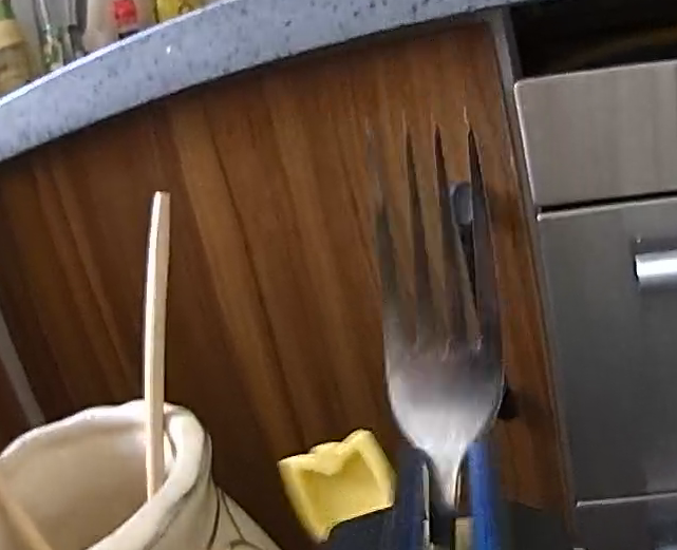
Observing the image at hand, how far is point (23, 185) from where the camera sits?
0.480 meters

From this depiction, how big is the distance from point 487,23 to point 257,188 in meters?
0.173

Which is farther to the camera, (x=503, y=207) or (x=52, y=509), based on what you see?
(x=503, y=207)

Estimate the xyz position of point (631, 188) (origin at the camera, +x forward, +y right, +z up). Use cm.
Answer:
(33.3, 16.0, 5.0)

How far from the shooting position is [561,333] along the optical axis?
1.223 feet

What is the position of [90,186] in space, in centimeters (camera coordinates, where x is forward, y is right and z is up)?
(45.5, -18.5, 6.6)

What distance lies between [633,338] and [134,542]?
32.9 centimetres

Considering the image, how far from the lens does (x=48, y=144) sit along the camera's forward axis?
45.6 cm

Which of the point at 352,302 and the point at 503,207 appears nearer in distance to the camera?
the point at 503,207

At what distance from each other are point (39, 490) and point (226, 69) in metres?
0.267

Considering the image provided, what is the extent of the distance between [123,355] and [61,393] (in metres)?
0.100

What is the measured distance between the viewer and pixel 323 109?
378 millimetres

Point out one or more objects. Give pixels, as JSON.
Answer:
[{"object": "fork", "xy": [439, 367]}]

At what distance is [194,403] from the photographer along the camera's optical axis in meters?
0.491

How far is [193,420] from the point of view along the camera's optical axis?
15.1 centimetres

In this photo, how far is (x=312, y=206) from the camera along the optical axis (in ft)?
1.316

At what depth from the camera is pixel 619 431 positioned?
0.382 m

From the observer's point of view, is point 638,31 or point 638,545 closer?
point 638,31
